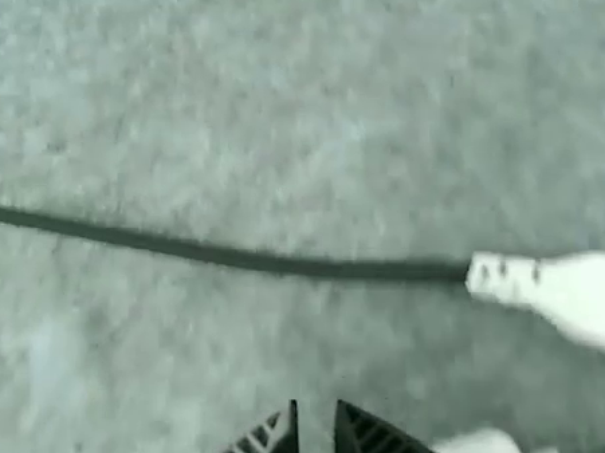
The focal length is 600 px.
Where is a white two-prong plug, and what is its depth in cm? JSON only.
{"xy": [600, 296], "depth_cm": 12.7}
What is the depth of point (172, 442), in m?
0.150
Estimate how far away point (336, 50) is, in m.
0.170
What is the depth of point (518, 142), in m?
0.152
